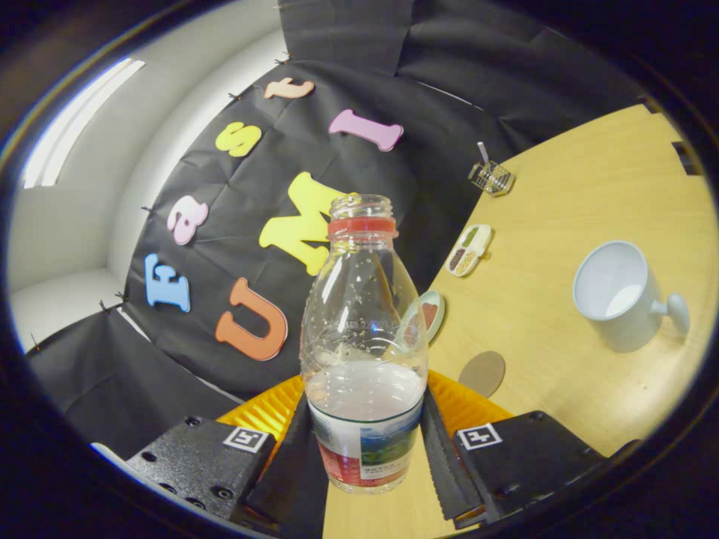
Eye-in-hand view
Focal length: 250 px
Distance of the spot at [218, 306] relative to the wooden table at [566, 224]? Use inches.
I get 44.9 in.
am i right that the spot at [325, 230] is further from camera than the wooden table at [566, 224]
yes
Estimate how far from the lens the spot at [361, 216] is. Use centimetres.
9.6 cm from the camera.
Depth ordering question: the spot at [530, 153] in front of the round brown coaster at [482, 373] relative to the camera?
no
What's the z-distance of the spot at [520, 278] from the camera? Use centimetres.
Around 35.8 cm.
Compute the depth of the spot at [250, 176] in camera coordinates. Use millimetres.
Roughly 872 mm.
